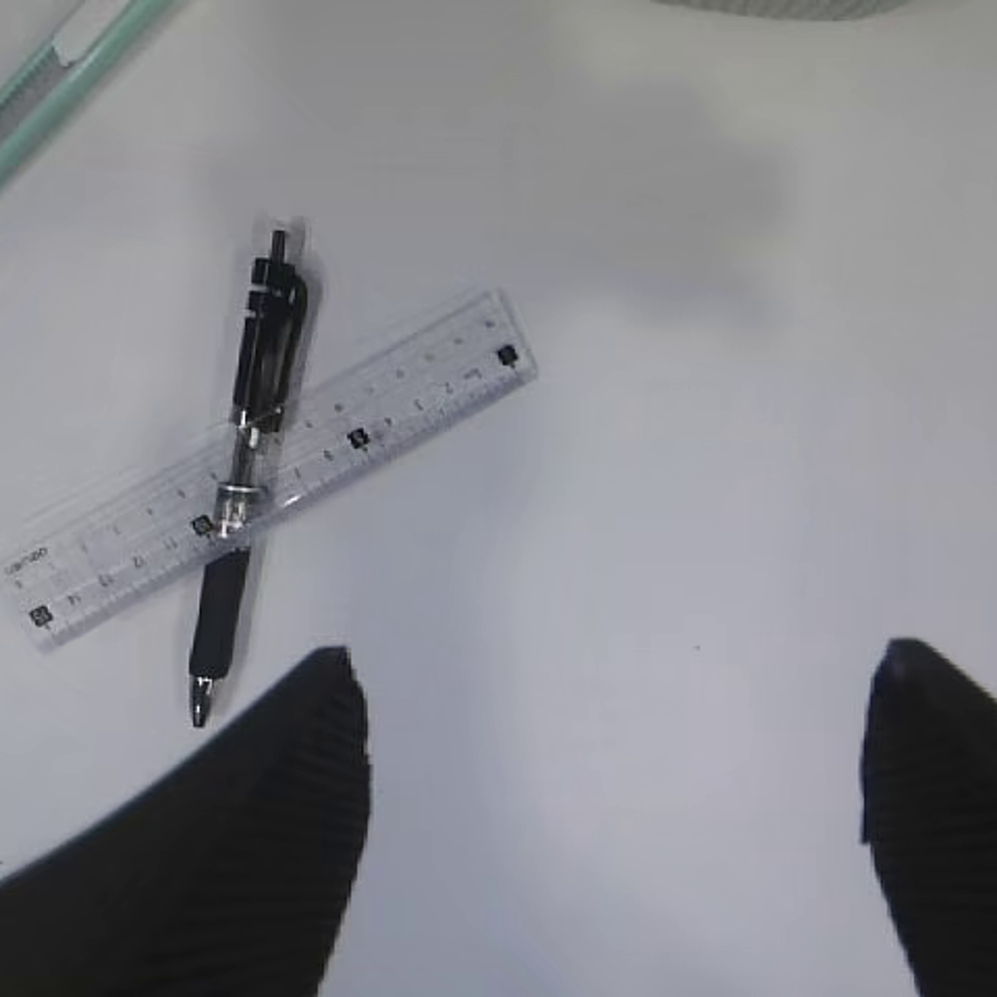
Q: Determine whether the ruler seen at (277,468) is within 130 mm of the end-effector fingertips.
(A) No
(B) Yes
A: (A) No
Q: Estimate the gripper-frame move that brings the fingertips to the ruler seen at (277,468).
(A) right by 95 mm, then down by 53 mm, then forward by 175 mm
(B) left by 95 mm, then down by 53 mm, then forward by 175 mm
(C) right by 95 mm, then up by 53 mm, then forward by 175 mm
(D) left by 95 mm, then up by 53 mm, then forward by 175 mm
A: (B) left by 95 mm, then down by 53 mm, then forward by 175 mm
